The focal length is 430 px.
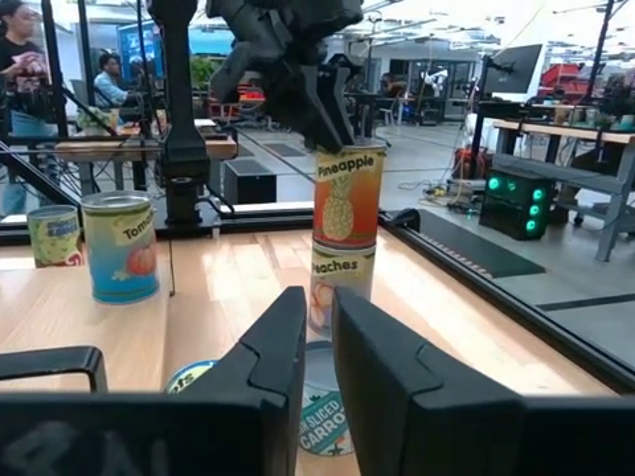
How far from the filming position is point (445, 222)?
351.9cm

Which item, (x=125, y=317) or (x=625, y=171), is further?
(x=625, y=171)

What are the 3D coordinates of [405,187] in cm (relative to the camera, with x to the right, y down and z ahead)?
(82.8, -48.7, 416.3)

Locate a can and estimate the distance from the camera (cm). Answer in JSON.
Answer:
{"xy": [347, 196], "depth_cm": 36.9}

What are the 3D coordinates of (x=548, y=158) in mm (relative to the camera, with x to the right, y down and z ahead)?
(1712, -598, 3321)

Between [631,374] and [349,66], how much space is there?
1.269 feet

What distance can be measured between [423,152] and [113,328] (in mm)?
5012

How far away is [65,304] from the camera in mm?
401

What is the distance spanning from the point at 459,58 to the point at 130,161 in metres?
4.06

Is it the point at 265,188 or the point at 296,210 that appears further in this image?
the point at 265,188

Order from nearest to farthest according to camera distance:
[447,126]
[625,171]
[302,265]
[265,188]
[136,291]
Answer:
[136,291], [302,265], [265,188], [625,171], [447,126]

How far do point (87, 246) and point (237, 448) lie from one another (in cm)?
42.6

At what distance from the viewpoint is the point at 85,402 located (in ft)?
0.11

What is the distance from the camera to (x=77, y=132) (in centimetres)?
202.8

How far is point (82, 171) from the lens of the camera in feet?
6.37

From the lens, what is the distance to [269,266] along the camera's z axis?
0.63 metres

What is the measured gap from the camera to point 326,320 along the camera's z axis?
1.335 ft

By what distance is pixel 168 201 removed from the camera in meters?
0.71
